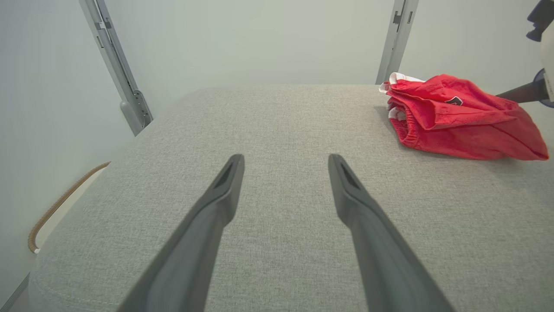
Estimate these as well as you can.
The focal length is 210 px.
The range from the camera to pixel (82, 281) is 19.3cm.
From where the picture was taken, pixel (175, 114) is about 43.1cm away.
Measured point to point, pixel (210, 164) and pixel (417, 292) are 27.1cm apart.
